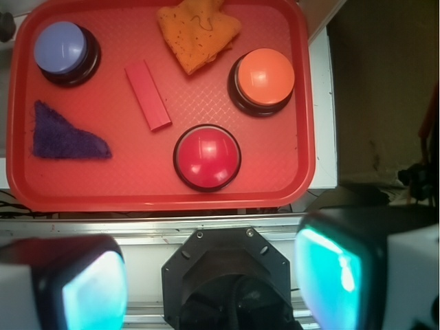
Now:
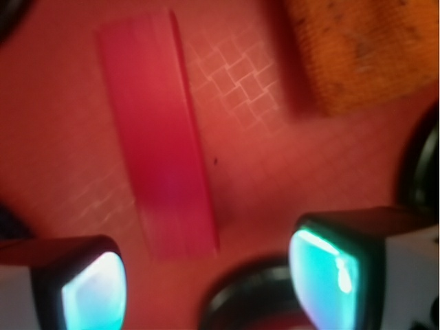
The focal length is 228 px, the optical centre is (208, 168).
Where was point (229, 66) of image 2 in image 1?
[163, 71]
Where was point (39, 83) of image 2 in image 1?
[106, 87]
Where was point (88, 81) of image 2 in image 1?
[122, 84]
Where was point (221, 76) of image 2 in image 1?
[162, 74]
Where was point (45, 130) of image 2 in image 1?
[109, 101]
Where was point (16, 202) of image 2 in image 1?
[99, 129]
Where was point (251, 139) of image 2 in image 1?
[175, 88]
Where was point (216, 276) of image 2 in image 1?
[175, 137]
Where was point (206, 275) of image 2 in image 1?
[171, 137]
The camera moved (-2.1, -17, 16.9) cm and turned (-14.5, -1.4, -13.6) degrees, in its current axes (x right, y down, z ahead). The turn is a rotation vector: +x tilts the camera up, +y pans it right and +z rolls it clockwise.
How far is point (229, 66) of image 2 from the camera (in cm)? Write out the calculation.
In image 1: (163, 71)
Lens distortion: small
With the camera's turn undone = (163, 71) rotated by (14.5, 1.4, 13.6) degrees = (197, -15)
Shift in y = -15 − 66 = -81 px
Pixels from centre = -15 − 168 = -183 px
Depth = (focal length × move down − pixels from centre × move ahead) ÷ shift = (228 × (-17) − (-183) × 16.9) ÷ (-81) = (-3876 − (-3092.7)) ÷ (-81) = -783.3 ÷ (-81) = 9.7 cm
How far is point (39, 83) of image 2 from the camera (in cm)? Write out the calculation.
In image 1: (106, 87)
Lens distortion: too large to triangulate
Depth by eye ≈ 9.0 cm
